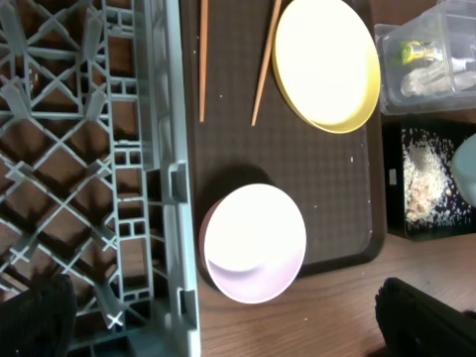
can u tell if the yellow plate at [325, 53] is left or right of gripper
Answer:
Right.
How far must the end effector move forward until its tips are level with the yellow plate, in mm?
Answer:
Roughly 392 mm.
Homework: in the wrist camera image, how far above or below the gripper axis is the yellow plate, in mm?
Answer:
Up: 34 mm.
